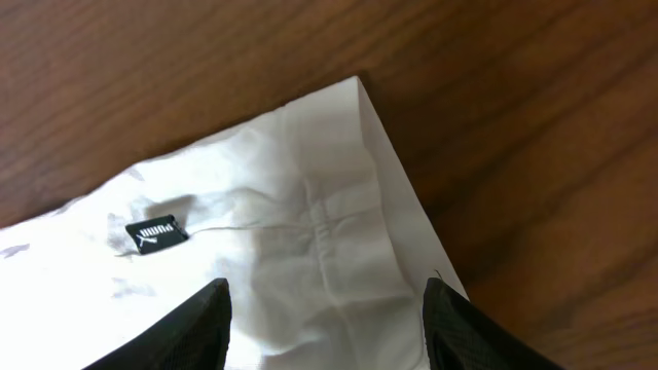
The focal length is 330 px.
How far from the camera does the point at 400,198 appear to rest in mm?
107

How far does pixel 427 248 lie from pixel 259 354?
67mm

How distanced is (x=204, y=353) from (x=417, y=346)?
62mm

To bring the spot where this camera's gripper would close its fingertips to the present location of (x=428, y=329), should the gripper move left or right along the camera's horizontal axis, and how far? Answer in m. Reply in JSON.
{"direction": "right", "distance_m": 0.028}

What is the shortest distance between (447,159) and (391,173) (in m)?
0.018

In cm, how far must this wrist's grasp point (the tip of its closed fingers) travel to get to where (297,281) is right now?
2.0

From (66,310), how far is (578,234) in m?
0.185

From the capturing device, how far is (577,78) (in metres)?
0.097

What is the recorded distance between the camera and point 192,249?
12.1 centimetres

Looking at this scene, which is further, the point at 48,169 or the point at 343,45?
the point at 48,169

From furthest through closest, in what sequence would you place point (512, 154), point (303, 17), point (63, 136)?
point (63, 136) > point (303, 17) > point (512, 154)

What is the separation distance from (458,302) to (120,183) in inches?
4.65

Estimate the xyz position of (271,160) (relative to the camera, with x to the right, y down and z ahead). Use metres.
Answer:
(-0.019, -0.008, 0.117)

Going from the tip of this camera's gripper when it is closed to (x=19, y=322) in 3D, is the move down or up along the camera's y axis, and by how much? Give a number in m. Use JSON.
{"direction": "down", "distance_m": 0.024}

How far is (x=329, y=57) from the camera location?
4.58 inches

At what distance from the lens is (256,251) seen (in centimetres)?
11.6

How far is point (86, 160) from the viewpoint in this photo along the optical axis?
139 mm

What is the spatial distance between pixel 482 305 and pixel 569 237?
0.031 meters

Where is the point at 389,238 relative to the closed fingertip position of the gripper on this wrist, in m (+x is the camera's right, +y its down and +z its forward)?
(0.020, -0.017, 0.012)

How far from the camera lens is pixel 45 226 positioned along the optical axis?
134 mm

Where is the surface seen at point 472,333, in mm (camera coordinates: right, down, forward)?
(29, 30, 66)

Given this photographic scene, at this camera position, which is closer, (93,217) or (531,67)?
(531,67)

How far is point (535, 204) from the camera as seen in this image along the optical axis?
0.318 ft

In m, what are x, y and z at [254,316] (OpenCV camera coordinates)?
(-0.025, 0.046, 0.114)

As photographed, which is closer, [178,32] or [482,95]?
[482,95]

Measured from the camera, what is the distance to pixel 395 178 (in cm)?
10.7

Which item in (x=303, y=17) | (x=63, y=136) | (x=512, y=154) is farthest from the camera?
(x=63, y=136)
